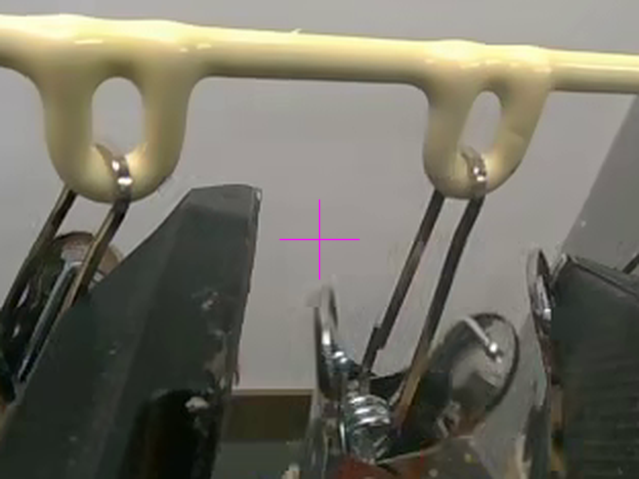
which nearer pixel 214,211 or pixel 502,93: Pixel 214,211.
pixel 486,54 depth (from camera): 11.0 cm.
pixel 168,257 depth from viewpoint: 8.2 cm.
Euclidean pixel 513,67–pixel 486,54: 0.5 cm.
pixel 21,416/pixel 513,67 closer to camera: Pixel 21,416.
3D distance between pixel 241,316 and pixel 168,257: 1.1 cm.
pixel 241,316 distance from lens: 7.6 cm.
